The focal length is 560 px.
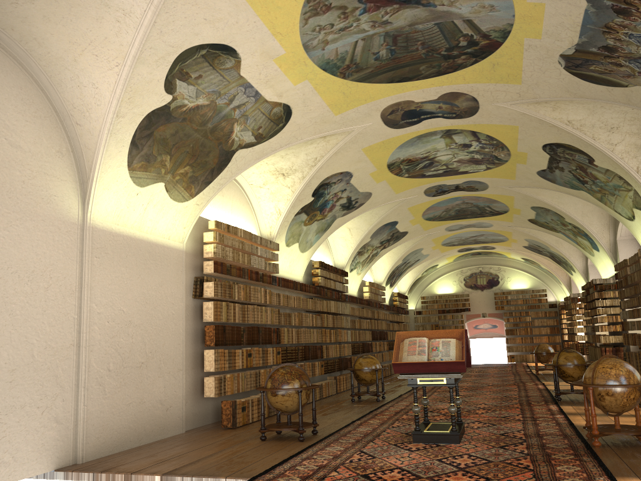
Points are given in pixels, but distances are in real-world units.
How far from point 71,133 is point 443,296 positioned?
32919mm

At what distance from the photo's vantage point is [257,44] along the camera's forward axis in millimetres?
9872

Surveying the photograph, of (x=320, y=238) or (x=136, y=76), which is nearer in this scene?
(x=136, y=76)

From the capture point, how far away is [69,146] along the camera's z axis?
9.65 meters

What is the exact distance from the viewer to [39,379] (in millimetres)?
8623

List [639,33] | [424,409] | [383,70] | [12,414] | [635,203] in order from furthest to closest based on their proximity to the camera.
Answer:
1. [635,203]
2. [383,70]
3. [424,409]
4. [639,33]
5. [12,414]

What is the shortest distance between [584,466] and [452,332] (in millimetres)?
3120

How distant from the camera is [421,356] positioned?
9.71 metres

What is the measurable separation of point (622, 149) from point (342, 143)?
22.9 feet

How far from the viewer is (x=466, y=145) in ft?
54.4

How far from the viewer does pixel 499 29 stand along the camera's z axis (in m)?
10.1

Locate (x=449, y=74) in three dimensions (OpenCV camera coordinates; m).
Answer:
(2.81, -3.85, 12.09)

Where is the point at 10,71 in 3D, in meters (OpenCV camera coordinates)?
(-4.80, -2.79, 8.61)

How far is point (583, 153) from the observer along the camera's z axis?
14.7 m

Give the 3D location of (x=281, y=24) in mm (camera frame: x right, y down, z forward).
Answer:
(-673, -3913, 9552)

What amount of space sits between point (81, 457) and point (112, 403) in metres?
1.09

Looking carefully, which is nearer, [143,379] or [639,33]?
[639,33]

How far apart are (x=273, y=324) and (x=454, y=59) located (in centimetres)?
892

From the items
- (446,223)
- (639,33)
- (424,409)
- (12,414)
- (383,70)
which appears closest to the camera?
(12,414)

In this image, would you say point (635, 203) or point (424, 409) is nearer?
point (424, 409)

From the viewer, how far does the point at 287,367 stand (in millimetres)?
11017

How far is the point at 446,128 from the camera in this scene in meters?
15.3

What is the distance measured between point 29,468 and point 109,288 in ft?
10.6
